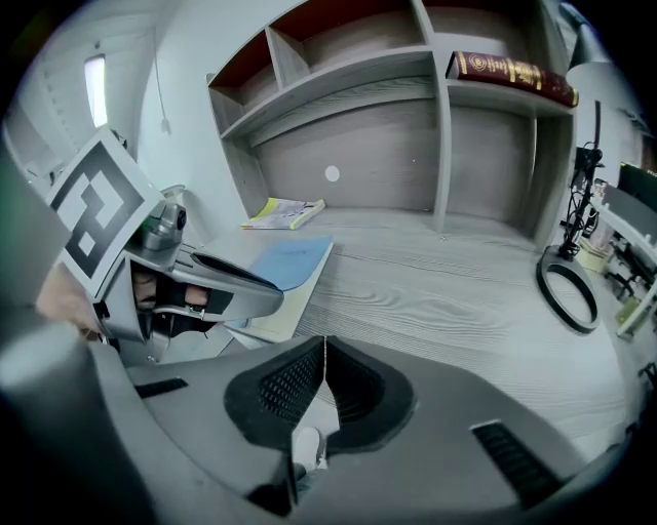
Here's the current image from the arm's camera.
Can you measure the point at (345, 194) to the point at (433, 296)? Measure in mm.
Roughly 414 millimeters.
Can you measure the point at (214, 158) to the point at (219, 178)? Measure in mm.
Roughly 133 millimeters.
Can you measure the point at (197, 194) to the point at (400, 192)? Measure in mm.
Roughly 1520 millimeters.
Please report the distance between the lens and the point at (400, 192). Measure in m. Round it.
Roughly 0.39 meters.
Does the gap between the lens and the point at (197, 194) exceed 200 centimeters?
No.
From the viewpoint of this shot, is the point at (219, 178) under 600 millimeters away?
No.
